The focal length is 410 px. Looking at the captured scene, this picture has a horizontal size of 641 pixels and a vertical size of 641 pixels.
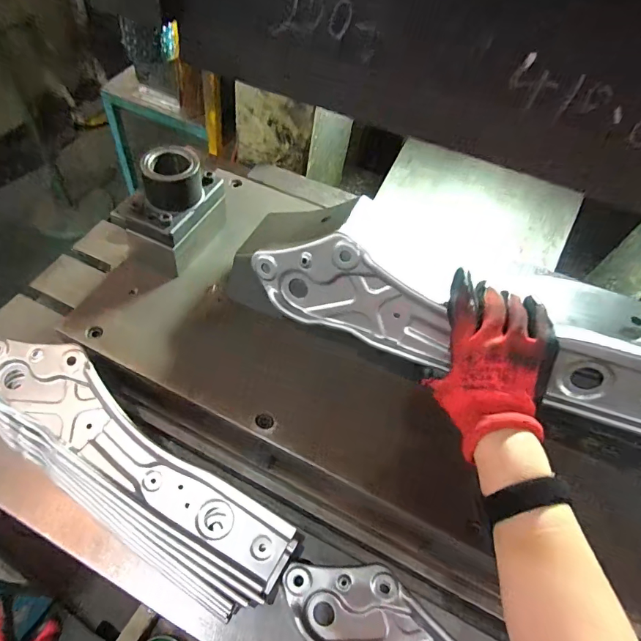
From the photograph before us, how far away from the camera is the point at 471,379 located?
1.282ft

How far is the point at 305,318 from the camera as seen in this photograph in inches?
20.15

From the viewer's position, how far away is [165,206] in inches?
20.93

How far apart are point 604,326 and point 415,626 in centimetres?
37.2

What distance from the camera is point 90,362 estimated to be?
47.4cm

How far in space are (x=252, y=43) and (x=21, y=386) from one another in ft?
1.472

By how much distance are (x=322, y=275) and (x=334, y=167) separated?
29.11 inches

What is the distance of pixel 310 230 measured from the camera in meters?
0.527

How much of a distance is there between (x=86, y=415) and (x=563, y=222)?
1.114m

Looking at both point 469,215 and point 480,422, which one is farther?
point 469,215

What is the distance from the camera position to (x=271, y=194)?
71.7cm

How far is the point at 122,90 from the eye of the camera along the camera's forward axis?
4.241ft

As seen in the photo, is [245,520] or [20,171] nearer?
[245,520]

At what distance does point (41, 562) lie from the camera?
1032 millimetres

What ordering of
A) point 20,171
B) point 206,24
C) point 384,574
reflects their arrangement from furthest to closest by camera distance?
point 20,171 → point 384,574 → point 206,24

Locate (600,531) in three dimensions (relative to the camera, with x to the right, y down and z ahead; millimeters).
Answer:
(294, 229, 458)

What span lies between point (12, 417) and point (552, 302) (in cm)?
61.1

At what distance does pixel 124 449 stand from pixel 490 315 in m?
0.408

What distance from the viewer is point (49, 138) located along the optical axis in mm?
2318

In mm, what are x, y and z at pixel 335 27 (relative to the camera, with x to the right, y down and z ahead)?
(5, -164, 268)

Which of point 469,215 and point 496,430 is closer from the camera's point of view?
point 496,430

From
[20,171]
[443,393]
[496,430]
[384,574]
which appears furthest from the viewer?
[20,171]

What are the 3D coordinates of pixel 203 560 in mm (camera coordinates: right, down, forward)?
(-130, 267, 412)
